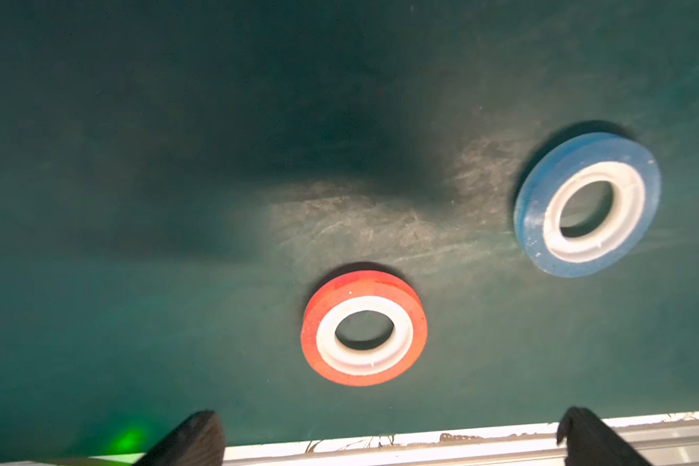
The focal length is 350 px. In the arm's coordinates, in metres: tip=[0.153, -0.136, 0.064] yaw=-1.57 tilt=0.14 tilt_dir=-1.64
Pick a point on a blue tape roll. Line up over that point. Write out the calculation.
Blue tape roll: at (597, 156)
Spot straight below the gripper: (378, 284)
Gap right in the picture: about 0.079 m
Gap up in the picture: about 0.046 m
Picture right, in the arm's axes = (cos(yaw), sin(yaw)) = (cos(-1.57), sin(-1.57)) = (0.001, -1.000)
Picture up, in the arm's axes = (-sin(yaw), cos(yaw)) = (1.000, 0.001)
Move = gap right * picture right + gap up * picture up = 0.079 * (0.001, -1.000) + 0.046 * (1.000, 0.001) = (0.046, -0.079) m
New position = tip + move = (0.153, -0.136) + (0.046, -0.079) = (0.199, -0.215) m
Length of the move = sqrt(0.046^2 + (-0.079)^2) = 0.091 m
Already lined up (within 0.02 m)? 0.091 >= 0.02, so no
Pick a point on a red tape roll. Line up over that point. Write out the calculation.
Red tape roll: at (357, 291)
Spot straight below the gripper: (378, 284)
Gap right in the picture: about -0.008 m
Gap up in the picture: about -0.002 m
Picture right, in the arm's axes = (cos(yaw), sin(yaw)) = (cos(-1.57), sin(-1.57)) = (0.001, -1.000)
Picture up, in the arm's axes = (-sin(yaw), cos(yaw)) = (1.000, 0.001)
Move = gap right * picture right + gap up * picture up = -0.008 * (0.001, -1.000) + (-0.002) * (1.000, 0.001) = (-0.002, 0.008) m
New position = tip + move = (0.153, -0.136) + (-0.002, 0.008) = (0.151, -0.128) m
Length of the move = sqrt((-0.002)^2 + 0.008^2) = 0.008 m
Already lined up (within 0.02 m)? 0.008 < 0.02, so yes
